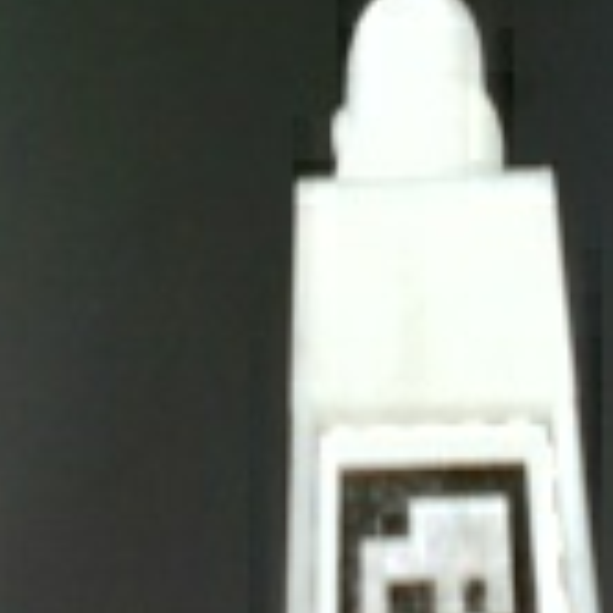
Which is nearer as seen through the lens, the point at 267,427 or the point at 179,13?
the point at 267,427

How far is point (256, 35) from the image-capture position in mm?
267

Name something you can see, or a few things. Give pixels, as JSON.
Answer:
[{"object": "tagged white leg", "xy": [427, 439]}]

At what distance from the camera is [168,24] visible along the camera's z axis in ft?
0.889

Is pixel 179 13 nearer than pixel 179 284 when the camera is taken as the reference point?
No

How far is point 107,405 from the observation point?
0.231 metres

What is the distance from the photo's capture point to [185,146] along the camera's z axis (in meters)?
0.256

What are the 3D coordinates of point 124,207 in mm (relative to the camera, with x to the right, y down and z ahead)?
(-51, -16, 250)

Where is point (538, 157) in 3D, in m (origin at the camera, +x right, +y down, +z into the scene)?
(0.067, -0.024, 0.246)

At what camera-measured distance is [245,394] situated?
8.99 inches

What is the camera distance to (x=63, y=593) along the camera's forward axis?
0.706ft

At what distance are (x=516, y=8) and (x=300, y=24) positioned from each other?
66 mm

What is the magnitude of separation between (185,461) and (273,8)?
0.293ft

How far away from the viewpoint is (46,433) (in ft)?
0.754

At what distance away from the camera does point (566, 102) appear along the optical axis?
0.251 metres

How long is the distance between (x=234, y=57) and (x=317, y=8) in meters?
0.027

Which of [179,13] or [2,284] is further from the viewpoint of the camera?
[179,13]
